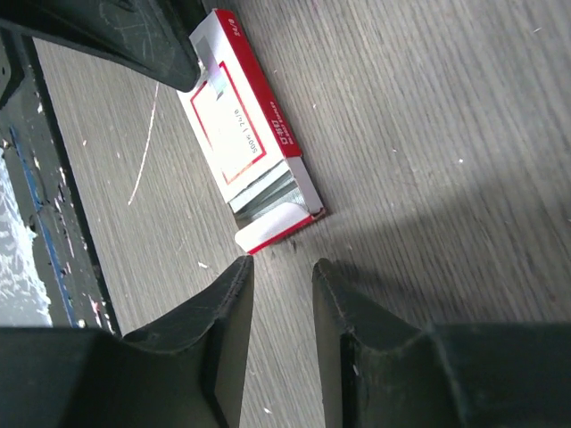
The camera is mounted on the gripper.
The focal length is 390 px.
How much more depth does point <1, 179> have than point <102, 119>? Reply in plain English.
The camera's distance to point <1, 179> is greater than its distance to point <102, 119> by 13.0 centimetres.
Point <80, 141> nearer to the lens than point <16, 230>?
Yes
How much extra distance from the camera does point <62, 294> have compared with point <167, 72>? Reply in plain English.
The front-to-back separation from point <167, 72> back to point <62, 294> is 16.9 centimetres.
In the actual world, point <80, 141> is how far from point <526, 87>? Reply in plain English.
The 3D distance between point <80, 141> and point <526, 87> comes to 26.4 centimetres.
